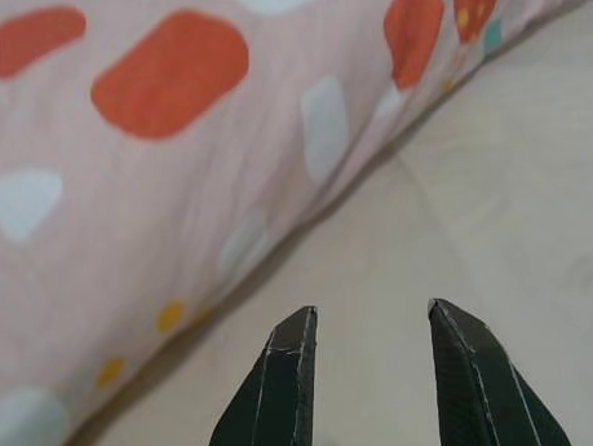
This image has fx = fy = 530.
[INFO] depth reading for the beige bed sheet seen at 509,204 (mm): 295
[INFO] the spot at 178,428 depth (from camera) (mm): 207
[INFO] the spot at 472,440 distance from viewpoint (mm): 74
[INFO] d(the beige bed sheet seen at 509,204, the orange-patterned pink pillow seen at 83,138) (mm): 223
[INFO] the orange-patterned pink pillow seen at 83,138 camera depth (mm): 188
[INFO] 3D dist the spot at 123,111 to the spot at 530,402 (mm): 172
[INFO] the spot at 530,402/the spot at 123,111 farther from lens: spot at 123,111
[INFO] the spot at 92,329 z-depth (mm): 169
